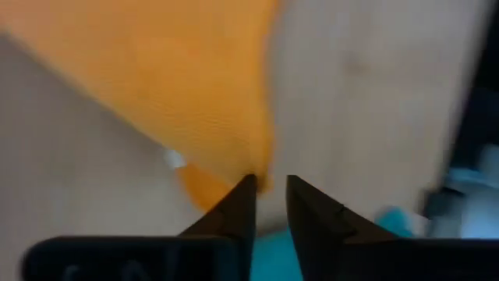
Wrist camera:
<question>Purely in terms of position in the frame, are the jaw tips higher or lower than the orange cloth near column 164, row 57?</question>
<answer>lower</answer>
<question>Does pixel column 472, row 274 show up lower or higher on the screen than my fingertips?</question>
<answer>lower</answer>
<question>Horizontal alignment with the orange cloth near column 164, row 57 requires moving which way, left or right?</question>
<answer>left</answer>
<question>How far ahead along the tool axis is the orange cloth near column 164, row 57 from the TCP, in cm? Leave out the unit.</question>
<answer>2.0</answer>
